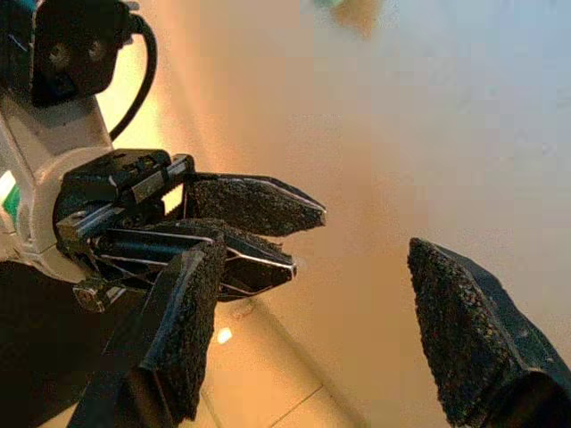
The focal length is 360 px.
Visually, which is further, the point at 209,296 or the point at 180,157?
the point at 180,157

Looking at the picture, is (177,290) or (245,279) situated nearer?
(177,290)

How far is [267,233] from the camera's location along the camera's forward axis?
16.8cm

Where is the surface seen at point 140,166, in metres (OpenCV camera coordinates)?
(-0.060, -0.018, 0.150)

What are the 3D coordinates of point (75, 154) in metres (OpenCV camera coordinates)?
(-0.087, -0.023, 0.149)

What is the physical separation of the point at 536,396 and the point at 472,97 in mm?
221

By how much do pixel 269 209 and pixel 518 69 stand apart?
6.75 inches

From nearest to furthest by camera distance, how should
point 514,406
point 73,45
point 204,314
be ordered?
1. point 514,406
2. point 204,314
3. point 73,45

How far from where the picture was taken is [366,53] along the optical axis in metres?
0.302

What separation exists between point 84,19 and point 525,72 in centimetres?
22.4

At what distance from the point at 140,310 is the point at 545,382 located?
0.260 ft

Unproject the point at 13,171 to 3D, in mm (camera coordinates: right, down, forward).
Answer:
(-104, -15, 138)

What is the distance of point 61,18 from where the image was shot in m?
0.116

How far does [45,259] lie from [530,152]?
0.270 metres

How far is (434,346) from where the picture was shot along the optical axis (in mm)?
93

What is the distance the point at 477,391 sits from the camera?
0.073 m

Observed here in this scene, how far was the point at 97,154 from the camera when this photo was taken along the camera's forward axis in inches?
6.21

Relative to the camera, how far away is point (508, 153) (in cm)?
23.5

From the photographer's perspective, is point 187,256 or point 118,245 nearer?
point 187,256

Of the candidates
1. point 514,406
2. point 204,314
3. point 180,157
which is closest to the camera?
point 514,406

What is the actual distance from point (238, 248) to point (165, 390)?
0.192 ft

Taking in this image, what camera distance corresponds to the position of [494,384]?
70mm

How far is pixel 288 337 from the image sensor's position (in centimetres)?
79.9
